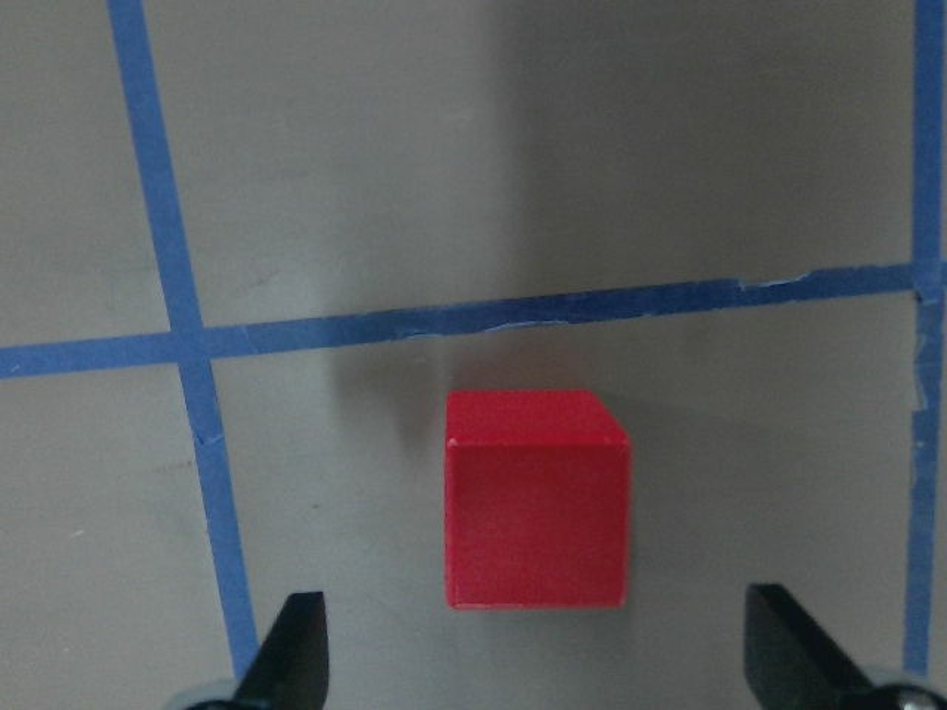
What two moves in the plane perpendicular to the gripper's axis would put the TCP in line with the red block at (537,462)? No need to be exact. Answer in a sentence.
Go 0 inches right and 1 inch up.
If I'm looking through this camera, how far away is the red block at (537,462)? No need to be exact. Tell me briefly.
Close to 7 inches.
